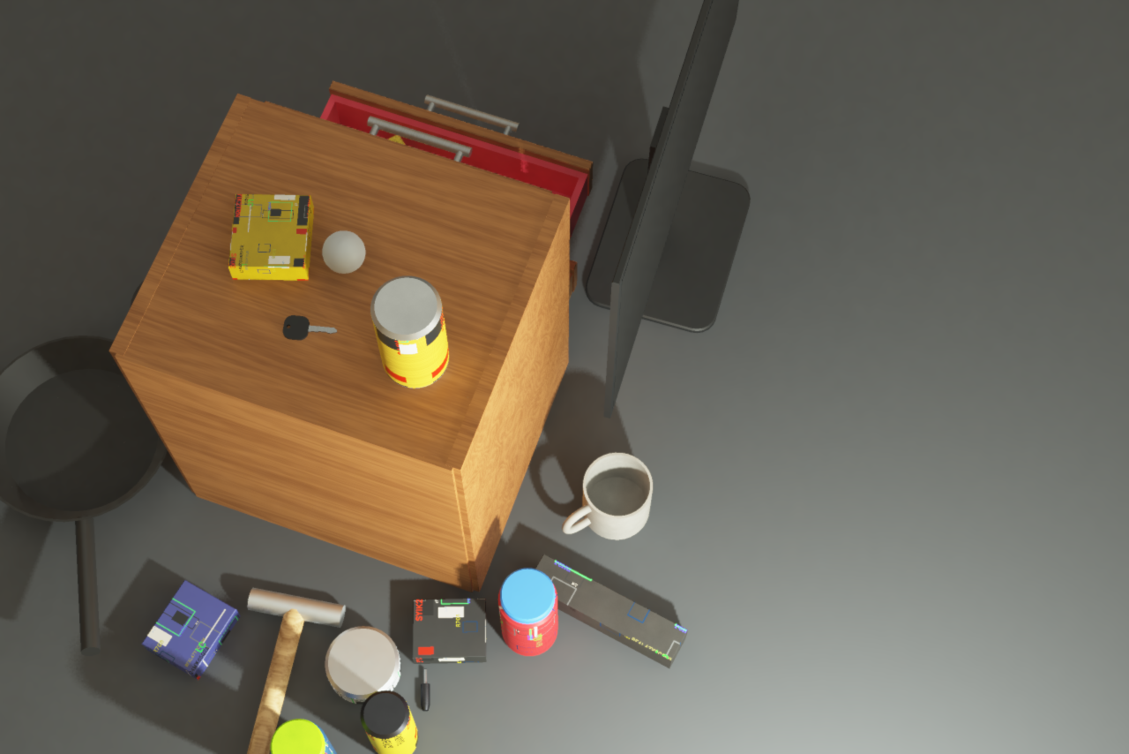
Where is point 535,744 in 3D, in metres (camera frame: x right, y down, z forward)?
(-0.033, 0.419, 2.008)

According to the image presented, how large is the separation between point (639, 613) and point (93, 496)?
67.4 centimetres

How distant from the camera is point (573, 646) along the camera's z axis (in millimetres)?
2052

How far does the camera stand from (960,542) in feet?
6.90

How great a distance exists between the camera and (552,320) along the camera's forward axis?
195.4 cm

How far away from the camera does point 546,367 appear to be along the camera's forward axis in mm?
2023

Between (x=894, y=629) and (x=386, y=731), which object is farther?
(x=894, y=629)

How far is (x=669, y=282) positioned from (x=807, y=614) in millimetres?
453

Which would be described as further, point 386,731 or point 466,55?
point 466,55

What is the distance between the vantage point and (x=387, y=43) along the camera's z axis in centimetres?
237.4

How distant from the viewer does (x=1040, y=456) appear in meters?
2.15

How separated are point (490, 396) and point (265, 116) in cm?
39.7

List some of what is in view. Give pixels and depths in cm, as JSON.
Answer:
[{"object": "box", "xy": [191, 629], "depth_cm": 202.8}]

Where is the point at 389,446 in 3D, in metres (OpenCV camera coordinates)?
(-0.169, 0.067, 1.697)

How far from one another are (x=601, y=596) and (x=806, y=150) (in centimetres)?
67.5

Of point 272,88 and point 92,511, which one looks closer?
point 92,511

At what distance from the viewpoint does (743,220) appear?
2259 millimetres

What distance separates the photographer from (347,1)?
2401mm
